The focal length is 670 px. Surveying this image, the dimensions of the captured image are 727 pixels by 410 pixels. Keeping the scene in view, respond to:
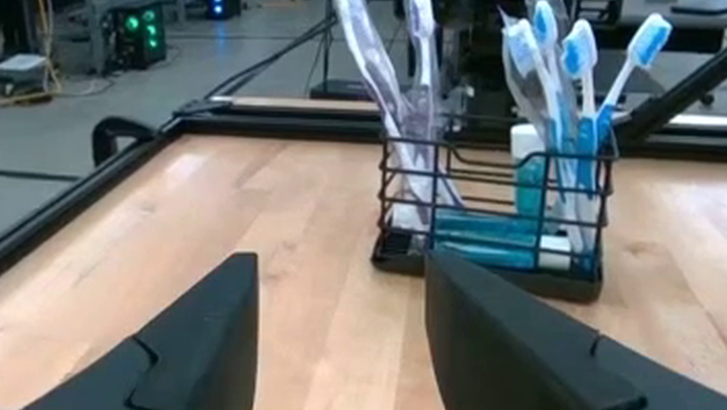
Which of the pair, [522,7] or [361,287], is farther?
[522,7]

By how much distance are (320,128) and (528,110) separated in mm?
381

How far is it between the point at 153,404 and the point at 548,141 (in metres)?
0.412

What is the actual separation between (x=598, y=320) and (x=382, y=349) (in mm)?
143

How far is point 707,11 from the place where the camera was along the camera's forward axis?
1.204m

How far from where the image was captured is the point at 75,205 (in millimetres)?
575

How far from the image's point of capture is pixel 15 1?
4.281 m

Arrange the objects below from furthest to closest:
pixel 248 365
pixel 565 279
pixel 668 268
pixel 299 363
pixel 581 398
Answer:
1. pixel 668 268
2. pixel 565 279
3. pixel 299 363
4. pixel 248 365
5. pixel 581 398

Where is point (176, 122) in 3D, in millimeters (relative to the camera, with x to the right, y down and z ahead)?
(-227, -99, 780)

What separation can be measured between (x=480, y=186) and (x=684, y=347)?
0.855 feet

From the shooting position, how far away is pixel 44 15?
4293 millimetres

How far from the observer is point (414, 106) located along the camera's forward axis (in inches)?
18.82

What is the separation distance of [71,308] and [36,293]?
0.122 ft

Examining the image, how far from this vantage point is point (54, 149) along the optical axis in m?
3.232

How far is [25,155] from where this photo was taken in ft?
10.285

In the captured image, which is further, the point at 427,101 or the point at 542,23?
the point at 427,101

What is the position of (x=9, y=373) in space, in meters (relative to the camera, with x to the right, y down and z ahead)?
(-0.209, 0.100, 0.376)

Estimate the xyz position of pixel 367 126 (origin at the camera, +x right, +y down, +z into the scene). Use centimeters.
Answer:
(0.3, -9.1, 77.5)

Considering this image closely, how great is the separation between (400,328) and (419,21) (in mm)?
212

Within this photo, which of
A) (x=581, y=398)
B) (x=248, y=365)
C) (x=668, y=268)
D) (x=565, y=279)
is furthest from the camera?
(x=668, y=268)

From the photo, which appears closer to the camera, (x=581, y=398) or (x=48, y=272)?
(x=581, y=398)

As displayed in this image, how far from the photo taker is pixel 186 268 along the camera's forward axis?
1.623 feet

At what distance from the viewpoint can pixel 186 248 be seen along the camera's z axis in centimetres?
52.6
